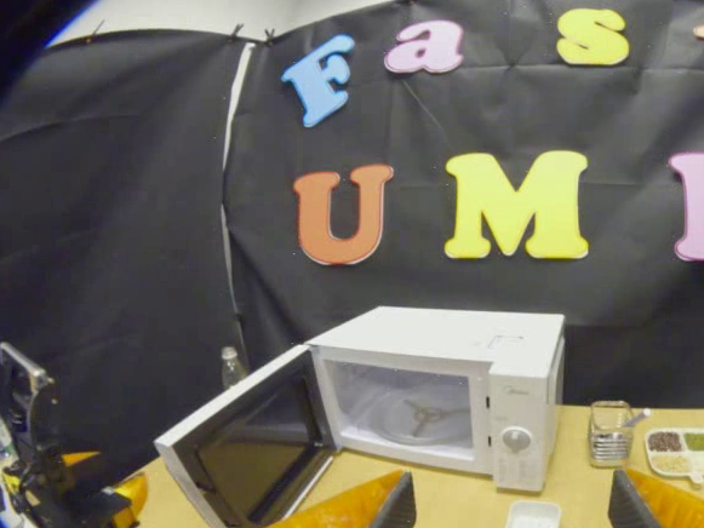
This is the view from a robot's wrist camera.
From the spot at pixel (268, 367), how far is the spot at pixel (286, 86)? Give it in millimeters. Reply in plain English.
The straight-line distance between the spot at pixel (268, 367) and the spot at pixel (286, 86) is 1054 mm.
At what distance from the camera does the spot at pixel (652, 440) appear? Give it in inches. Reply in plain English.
The camera is separated from the spot at pixel (652, 440) by 19.6 in.
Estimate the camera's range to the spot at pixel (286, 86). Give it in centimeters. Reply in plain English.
The estimated depth of the spot at pixel (286, 86) from the camera is 119.6 cm.
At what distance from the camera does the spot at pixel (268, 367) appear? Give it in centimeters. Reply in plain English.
Seen from the camera, the spot at pixel (268, 367) lies at a depth of 60.5 cm.
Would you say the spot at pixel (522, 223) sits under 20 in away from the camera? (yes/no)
No.
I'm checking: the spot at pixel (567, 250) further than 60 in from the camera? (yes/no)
No.
